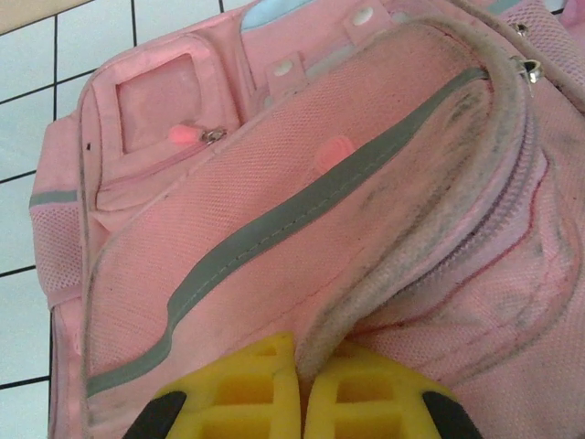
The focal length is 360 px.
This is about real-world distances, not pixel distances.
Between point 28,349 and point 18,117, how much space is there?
249 mm

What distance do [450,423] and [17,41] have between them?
56.1 cm

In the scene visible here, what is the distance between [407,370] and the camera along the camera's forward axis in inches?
2.83

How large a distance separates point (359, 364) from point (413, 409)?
0.016 meters

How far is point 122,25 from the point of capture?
1.284 ft

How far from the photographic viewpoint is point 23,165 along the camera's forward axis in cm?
37.3

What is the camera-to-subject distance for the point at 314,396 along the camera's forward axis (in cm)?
6.4

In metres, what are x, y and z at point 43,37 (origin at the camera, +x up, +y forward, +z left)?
(0.213, 0.414, 0.286)

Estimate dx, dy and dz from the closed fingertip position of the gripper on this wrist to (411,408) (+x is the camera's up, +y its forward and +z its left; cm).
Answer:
(0.3, -3.4, -1.9)

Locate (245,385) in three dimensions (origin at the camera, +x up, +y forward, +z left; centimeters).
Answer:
(-3.3, 7.2, 0.9)

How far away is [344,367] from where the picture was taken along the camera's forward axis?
74mm

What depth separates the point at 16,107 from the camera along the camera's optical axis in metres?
0.396

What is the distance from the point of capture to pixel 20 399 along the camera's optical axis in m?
0.305

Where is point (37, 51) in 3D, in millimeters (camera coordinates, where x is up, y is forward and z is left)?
(195, 411, 290)

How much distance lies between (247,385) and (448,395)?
3.8 centimetres

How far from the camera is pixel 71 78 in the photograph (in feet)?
1.274

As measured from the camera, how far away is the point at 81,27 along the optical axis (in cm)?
40.5

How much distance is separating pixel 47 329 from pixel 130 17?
330 millimetres
